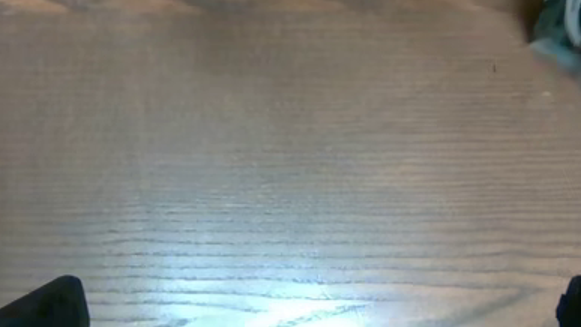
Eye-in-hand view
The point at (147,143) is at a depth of 29 cm.
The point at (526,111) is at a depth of 30 cm.
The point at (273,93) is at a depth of 29 cm.
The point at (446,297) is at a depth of 31 cm.
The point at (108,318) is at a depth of 30 cm.
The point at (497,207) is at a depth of 31 cm.
